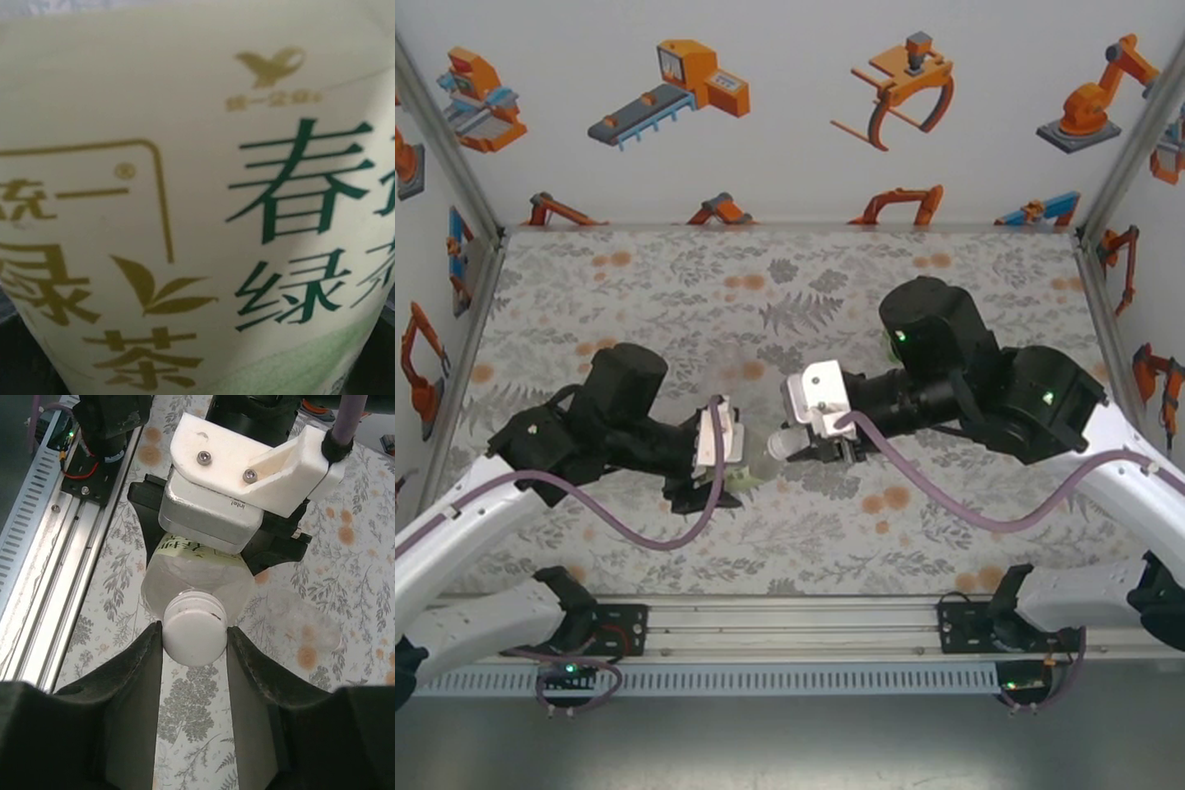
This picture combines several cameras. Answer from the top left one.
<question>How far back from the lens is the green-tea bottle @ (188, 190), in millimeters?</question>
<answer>49</answer>
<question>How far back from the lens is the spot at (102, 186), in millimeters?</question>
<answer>48</answer>
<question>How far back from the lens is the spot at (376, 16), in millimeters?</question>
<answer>41</answer>
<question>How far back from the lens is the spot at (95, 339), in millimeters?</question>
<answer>66</answer>
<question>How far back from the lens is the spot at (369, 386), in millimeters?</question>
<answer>88</answer>
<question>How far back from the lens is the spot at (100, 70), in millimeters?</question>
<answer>42</answer>
